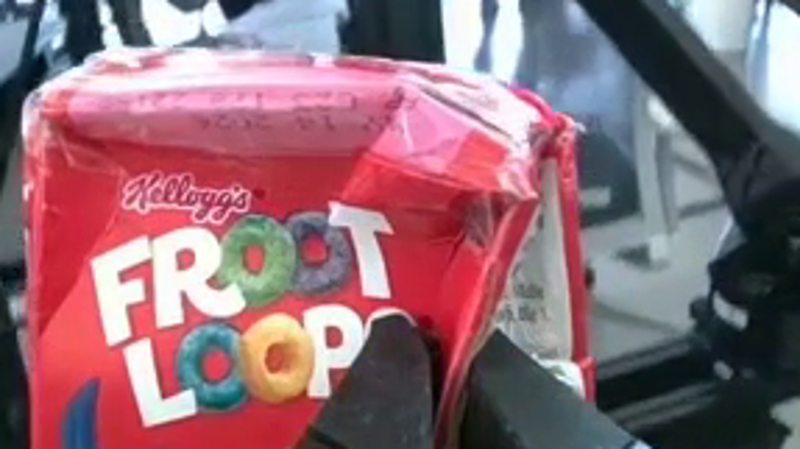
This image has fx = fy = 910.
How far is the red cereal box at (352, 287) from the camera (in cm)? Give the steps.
Real size: about 7.1 cm
Edges: (28, 295), (580, 282)
Apparent size = sqrt((580 - 28)^2 + (295 - 282)^2) = 552 px
Depth = focal length * real size / apparent size = 910 * 7.1 / 552 = 11.7 cm
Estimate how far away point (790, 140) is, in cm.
53.1
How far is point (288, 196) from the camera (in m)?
0.111
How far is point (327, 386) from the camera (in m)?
0.107
